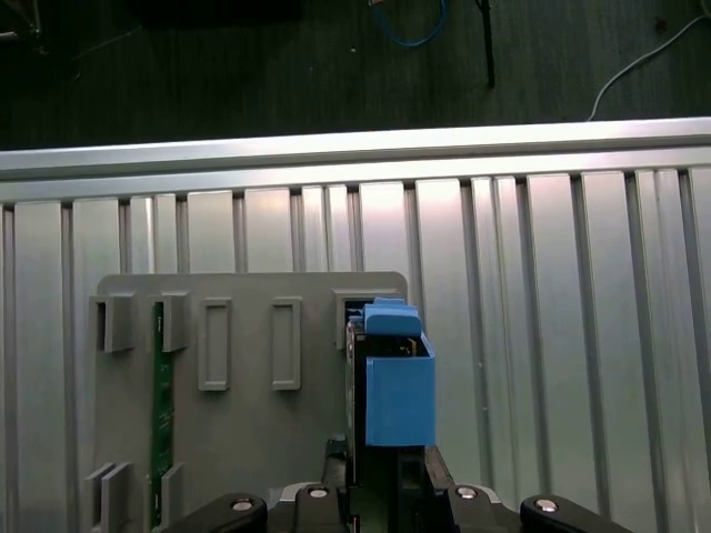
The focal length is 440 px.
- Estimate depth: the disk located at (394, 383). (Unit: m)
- The depth is 0.123 meters.
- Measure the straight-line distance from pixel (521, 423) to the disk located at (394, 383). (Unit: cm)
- Close to 21.8 centimeters.
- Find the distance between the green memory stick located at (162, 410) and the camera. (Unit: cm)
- The depth is 27.0 centimeters.
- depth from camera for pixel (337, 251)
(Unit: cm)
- 30.1 centimeters, roughly.
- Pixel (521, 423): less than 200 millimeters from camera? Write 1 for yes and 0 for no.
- 0
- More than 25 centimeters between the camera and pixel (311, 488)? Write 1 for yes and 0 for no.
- 0
